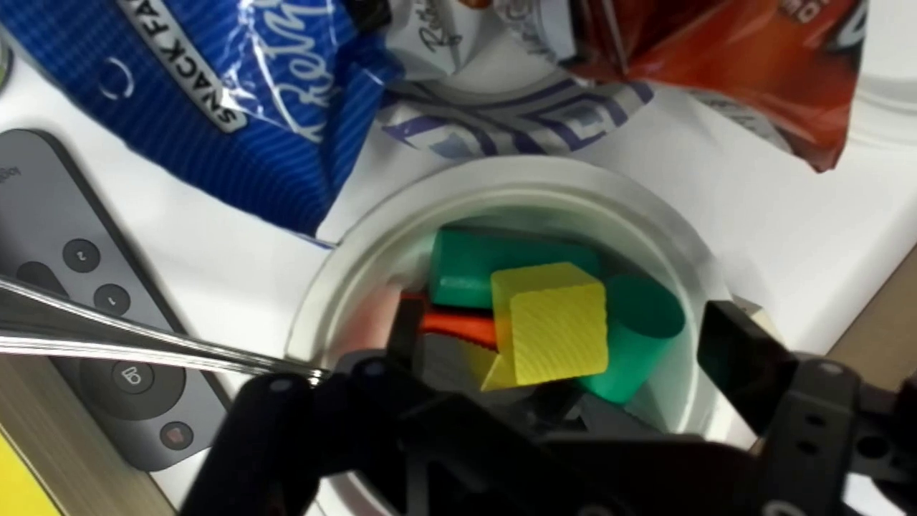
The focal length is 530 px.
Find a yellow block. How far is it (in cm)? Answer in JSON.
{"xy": [559, 334], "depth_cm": 16.2}
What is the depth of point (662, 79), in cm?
12.8
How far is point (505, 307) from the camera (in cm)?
16.6
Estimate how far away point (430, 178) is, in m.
0.165
